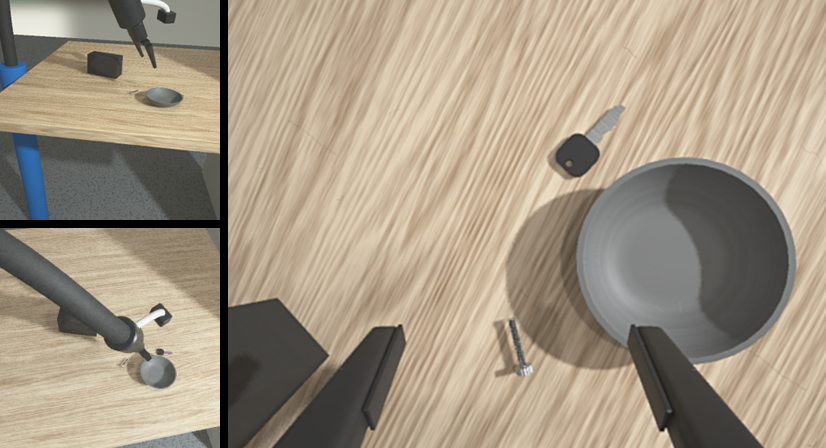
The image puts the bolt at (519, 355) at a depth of 18.2 centimetres.
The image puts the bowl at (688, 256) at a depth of 18.1 centimetres.
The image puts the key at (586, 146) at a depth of 18.9 centimetres.
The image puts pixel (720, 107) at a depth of 18.8 centimetres.
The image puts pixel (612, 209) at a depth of 17.6 centimetres.
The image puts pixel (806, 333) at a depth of 17.8 centimetres.
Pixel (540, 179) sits 19.3 centimetres from the camera.
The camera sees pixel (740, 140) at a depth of 18.6 centimetres.
